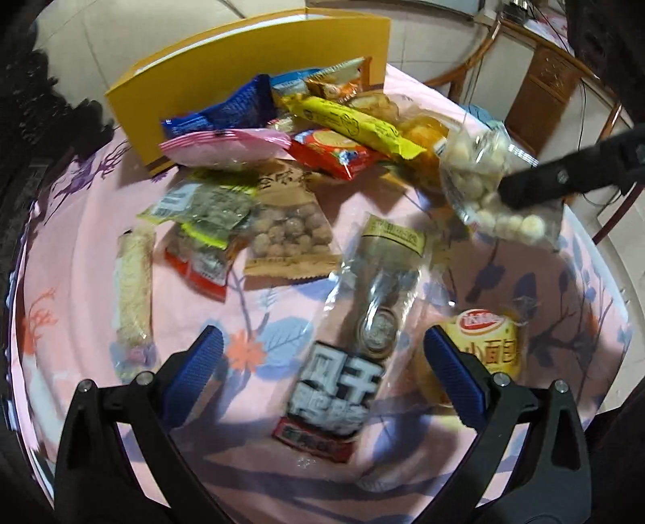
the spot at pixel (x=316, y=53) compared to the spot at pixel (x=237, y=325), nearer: The spot at pixel (x=237, y=325).
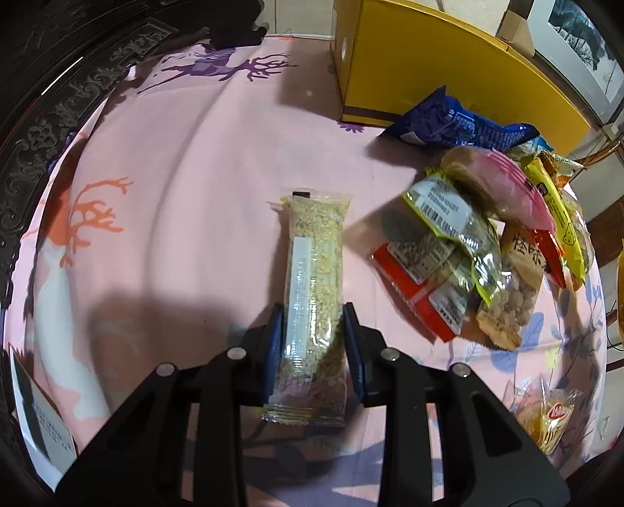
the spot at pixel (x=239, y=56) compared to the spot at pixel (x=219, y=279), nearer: The spot at pixel (x=219, y=279).
